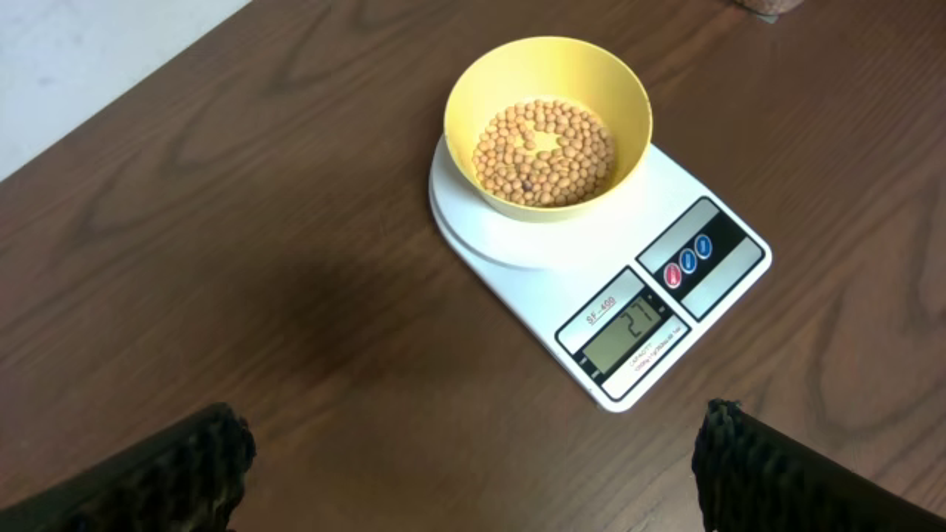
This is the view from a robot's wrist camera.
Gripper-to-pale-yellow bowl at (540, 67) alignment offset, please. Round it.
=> Right 4 cm, then up 5 cm.
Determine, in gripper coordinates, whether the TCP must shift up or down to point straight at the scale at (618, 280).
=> Down.
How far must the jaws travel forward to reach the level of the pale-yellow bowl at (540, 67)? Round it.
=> Approximately 26 cm.
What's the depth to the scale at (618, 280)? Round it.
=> Approximately 30 cm.
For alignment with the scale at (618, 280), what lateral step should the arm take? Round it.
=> Right 9 cm.
